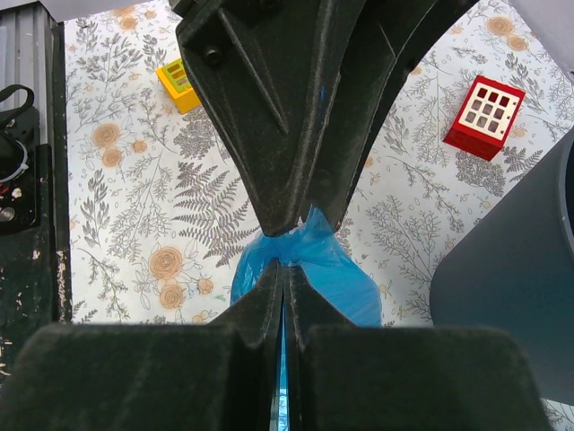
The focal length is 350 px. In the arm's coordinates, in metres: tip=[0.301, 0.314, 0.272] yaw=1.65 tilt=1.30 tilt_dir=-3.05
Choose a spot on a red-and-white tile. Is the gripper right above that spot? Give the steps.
Red-and-white tile: pixel (484, 116)
Going straight down, the gripper lands at: (284, 264)
Offset right in the image ≈ 0.238 m
Offset up in the image ≈ 0.253 m
Image right, in the arm's axes = (cos(yaw), sin(yaw)) = (cos(1.65), sin(1.65)) = (-0.079, 0.997)
Image up, in the arm's axes = (-sin(yaw), cos(yaw)) = (-0.997, -0.079)
Move = offset right × image right + offset up × image up = 0.238 × (-0.079, 0.997) + 0.253 × (-0.997, -0.079) = (-0.271, 0.217) m
New position = tip + move = (0.301, 0.314) + (-0.271, 0.217) = (0.030, 0.531) m
Distance to move = √((-0.271)² + 0.217²) = 0.347 m
Lined up (within 0.02 m)? 0.347 ≥ 0.02, so no
